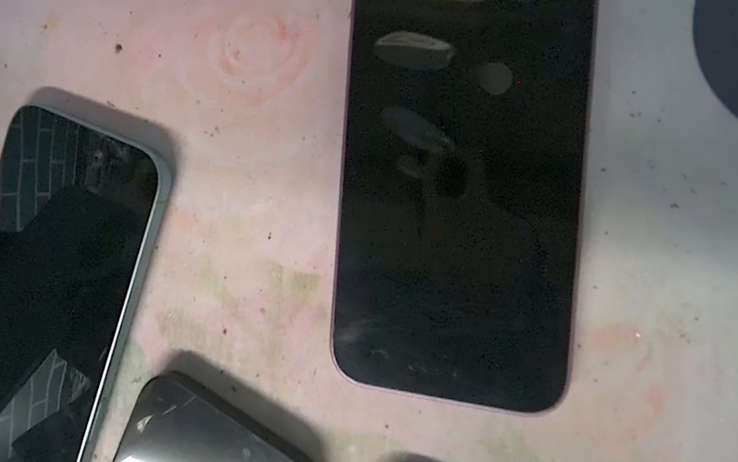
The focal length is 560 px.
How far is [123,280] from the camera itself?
0.643 ft

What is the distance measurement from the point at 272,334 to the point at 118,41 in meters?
0.119

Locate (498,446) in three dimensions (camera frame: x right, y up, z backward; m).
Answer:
(0.038, -0.062, -0.191)

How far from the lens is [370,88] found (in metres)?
0.181

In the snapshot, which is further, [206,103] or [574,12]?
[206,103]

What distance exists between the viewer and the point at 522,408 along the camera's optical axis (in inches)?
7.17

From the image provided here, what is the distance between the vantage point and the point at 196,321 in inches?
8.02

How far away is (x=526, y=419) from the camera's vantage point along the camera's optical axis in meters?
0.190

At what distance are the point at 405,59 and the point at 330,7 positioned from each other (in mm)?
35

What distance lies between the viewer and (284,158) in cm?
19.6

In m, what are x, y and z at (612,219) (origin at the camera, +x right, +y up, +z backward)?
(0.070, 0.004, -0.184)

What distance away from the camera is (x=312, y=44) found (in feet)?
0.632

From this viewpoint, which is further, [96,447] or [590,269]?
[96,447]

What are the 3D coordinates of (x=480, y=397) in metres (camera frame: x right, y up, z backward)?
(0.031, -0.046, -0.184)

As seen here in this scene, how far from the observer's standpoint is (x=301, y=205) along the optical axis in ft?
0.643

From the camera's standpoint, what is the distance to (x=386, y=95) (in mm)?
180

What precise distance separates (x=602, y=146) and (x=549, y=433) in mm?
83

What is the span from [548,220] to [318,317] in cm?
7.8

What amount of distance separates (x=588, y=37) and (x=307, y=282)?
111 mm

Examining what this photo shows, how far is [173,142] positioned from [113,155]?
22mm
